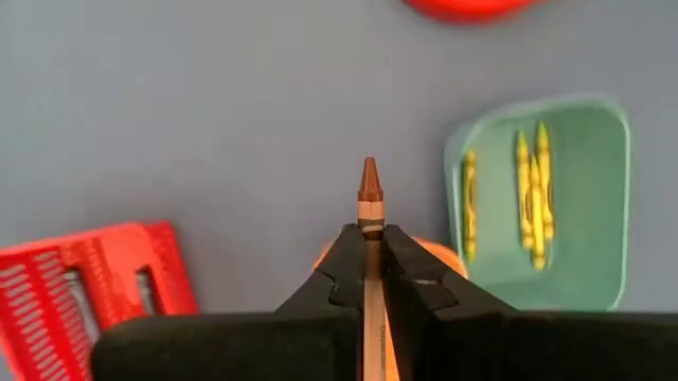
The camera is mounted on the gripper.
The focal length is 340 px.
Prompt: depth check: the orange-brown crayon at x=369, y=196 vs the teal tray at x=540, y=201, which is farther
A) the teal tray
B) the orange-brown crayon
Response: A

Prompt: Is the gap between the camera and point x=498, y=181 smaller than 5 in?
A) Yes
B) No
Response: B

Prompt: I need to know which of point x=389, y=274 and point x=375, y=47 is farther from the camera.
A) point x=389, y=274
B) point x=375, y=47
Response: B

